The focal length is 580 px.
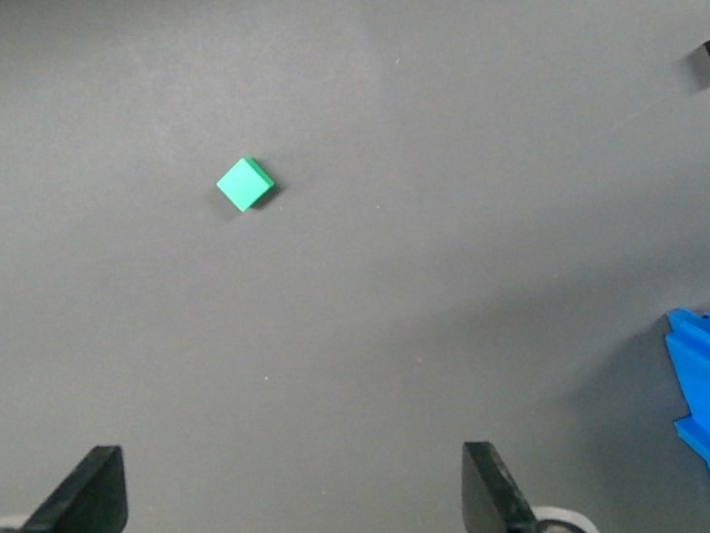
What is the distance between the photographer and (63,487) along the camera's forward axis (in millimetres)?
125

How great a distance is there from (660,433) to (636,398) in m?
0.049

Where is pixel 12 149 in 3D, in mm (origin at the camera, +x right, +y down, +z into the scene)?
(-342, -117, 559)

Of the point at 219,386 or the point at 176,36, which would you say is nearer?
the point at 176,36

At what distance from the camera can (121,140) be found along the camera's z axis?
21.89 inches

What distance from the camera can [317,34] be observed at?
1.758 ft

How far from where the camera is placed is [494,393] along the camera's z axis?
0.605m

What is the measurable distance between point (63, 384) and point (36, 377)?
30 millimetres

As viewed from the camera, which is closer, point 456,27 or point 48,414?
point 456,27

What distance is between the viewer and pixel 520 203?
566mm

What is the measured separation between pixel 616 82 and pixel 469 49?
14.1 cm

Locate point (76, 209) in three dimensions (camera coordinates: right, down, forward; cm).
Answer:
(-28.2, -5.8, 57.0)

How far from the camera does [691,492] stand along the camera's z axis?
0.626 meters

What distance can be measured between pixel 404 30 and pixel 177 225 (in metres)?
0.288

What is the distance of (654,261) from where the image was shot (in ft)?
1.892

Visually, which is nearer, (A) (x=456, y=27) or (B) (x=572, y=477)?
(A) (x=456, y=27)

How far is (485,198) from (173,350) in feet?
1.163

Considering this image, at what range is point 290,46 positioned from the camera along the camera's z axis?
53.8 cm

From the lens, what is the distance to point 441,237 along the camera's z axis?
573mm

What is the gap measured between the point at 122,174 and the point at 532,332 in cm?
44.0

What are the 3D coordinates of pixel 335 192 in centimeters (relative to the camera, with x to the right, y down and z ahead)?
(-1.9, -7.2, 56.5)
